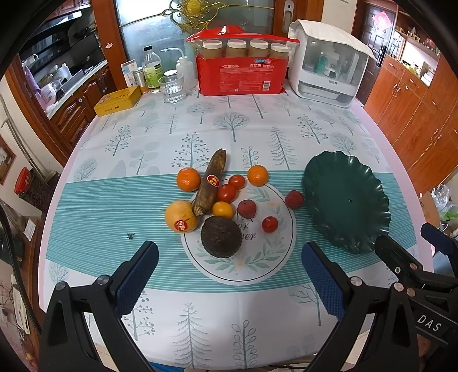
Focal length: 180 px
Trimming the image upward from its lower edge, which of the brown banana or the printed round motif is the last to be trimmed off? -> the brown banana
Rotating the picture 90 degrees counterclockwise, which would sit farther right, the brown banana or the dark avocado? -> the dark avocado
